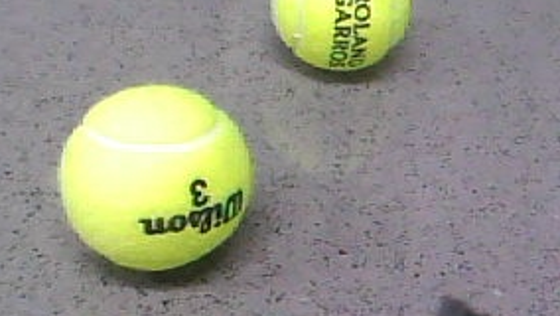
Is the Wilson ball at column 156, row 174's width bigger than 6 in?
no
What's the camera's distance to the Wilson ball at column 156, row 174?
around 12.9 in
